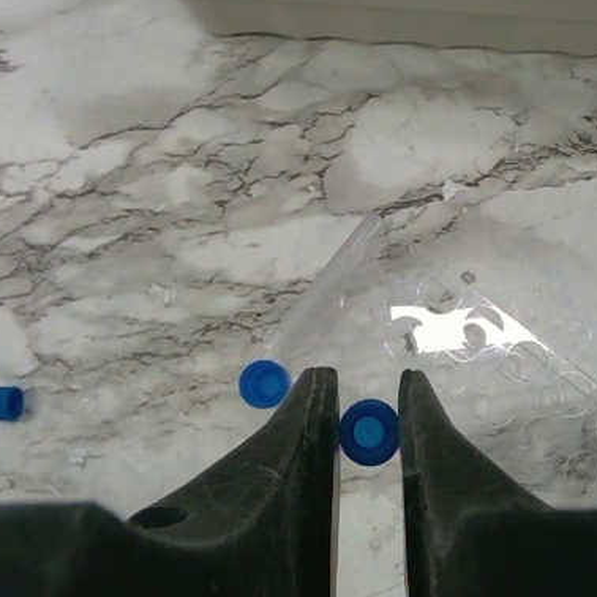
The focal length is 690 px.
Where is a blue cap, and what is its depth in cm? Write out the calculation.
Location: (264, 381)
Opposite edges: (245, 402), (281, 366)
Apparent size = √((281 - 245)² + (402 - 366)²) = 51 px
Real size ≈ 1.3 cm
Distance = focal length · real size / apparent size = 690 · 1.3 / 51 = 17.6 cm
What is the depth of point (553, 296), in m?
0.275
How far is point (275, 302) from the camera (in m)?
0.270
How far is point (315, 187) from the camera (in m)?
0.279
